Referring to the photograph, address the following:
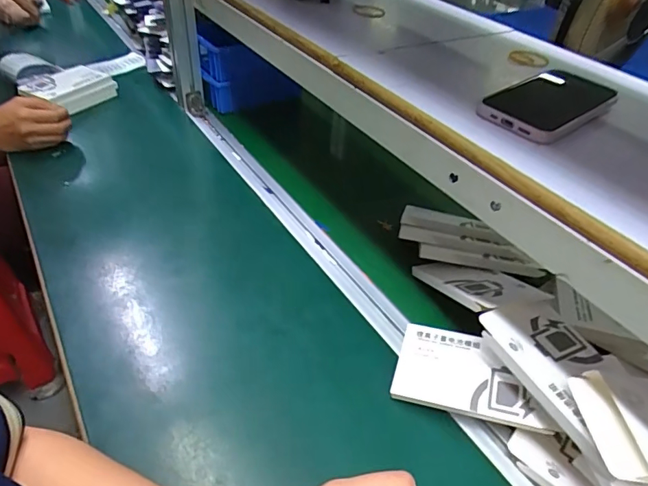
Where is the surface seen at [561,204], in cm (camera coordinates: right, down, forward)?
(16.6, -2.7, 31.8)

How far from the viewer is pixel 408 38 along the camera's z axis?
56.7 centimetres

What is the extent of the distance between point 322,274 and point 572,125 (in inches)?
12.21

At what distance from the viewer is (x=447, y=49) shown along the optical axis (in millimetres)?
574

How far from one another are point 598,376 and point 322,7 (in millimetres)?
593

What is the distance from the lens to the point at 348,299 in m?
0.55

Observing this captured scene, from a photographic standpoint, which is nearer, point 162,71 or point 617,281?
point 617,281

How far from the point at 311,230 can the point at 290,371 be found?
21.3 cm

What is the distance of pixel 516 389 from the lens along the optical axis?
418mm

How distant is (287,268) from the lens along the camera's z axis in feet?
1.83

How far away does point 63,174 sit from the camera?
2.351 feet

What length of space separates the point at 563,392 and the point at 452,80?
1.469ft

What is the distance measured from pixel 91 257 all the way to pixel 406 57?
1.546 feet

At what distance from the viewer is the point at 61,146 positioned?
740mm

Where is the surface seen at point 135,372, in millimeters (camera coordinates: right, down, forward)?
(-190, 131, 460)

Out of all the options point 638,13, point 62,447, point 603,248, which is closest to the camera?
point 603,248

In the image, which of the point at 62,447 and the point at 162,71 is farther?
the point at 162,71

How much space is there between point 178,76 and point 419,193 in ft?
1.74

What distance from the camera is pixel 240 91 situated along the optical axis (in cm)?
83.5

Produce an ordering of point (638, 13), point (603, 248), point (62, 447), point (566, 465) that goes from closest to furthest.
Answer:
point (603, 248), point (62, 447), point (566, 465), point (638, 13)

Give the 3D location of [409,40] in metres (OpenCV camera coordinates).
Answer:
(0.105, -0.248, 0.557)

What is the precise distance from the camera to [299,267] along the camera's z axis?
1.851 feet
